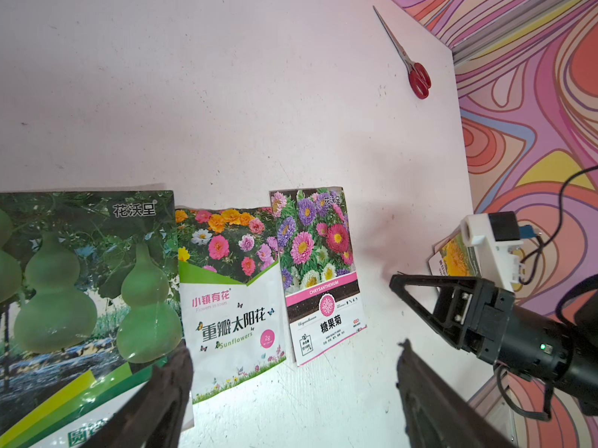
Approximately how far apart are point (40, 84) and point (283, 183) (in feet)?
0.66

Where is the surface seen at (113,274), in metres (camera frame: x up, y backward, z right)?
(-0.034, -0.175, -0.133)

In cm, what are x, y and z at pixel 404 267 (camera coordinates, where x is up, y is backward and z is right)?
(-6.3, -39.4, 16.2)

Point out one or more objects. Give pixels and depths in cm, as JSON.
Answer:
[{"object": "green gourd packet", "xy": [59, 279], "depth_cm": 15.8}]

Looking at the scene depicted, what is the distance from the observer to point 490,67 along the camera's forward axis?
0.62 meters

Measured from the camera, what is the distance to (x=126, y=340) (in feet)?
0.58

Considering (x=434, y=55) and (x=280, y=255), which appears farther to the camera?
(x=434, y=55)

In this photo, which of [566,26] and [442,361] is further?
[566,26]

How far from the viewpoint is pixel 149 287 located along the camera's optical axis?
18.7 cm

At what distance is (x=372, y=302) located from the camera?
342 mm

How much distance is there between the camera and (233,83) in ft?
0.82

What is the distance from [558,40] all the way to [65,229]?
86.2 cm

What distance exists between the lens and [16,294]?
0.15 meters

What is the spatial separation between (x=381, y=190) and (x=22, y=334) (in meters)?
0.39

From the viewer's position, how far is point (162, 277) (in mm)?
192

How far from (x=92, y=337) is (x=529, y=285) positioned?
2.508 ft

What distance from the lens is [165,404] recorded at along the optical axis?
0.08 metres

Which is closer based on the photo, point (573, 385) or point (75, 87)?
point (75, 87)
